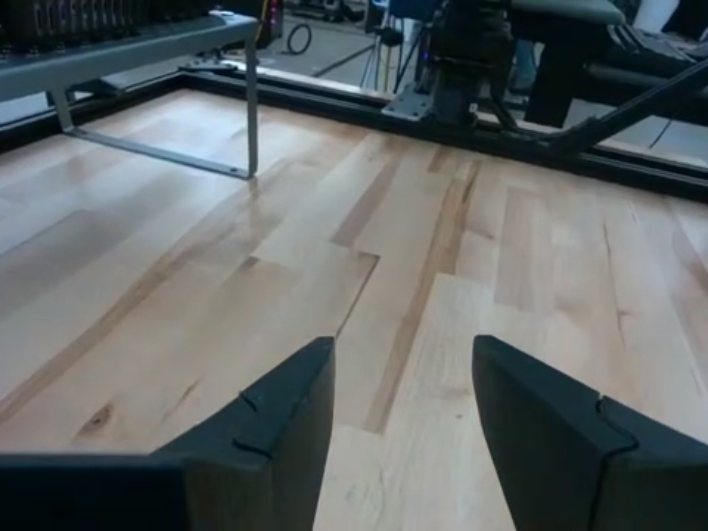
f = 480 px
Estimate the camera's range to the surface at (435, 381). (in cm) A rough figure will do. 27 cm
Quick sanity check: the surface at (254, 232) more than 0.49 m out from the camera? nope
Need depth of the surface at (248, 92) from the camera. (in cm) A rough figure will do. 41 cm
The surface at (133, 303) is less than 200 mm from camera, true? nope
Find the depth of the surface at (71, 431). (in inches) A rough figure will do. 9 in
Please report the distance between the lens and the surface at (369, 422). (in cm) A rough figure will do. 24 cm
